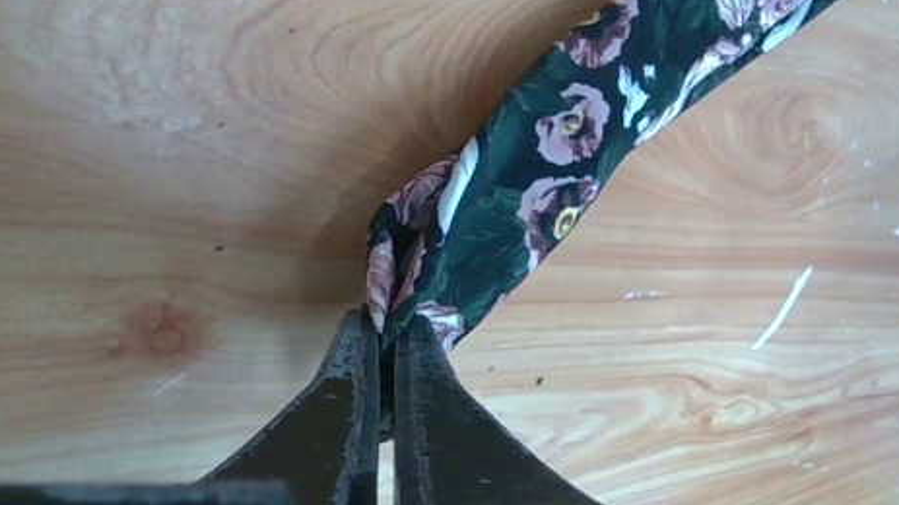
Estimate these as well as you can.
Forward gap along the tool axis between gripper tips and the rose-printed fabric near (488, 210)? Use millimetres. roughly 22 mm
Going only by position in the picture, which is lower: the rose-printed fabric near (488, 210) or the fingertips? the fingertips
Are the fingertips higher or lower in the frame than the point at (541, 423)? higher
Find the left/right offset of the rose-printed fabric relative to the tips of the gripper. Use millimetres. 18 mm to the right
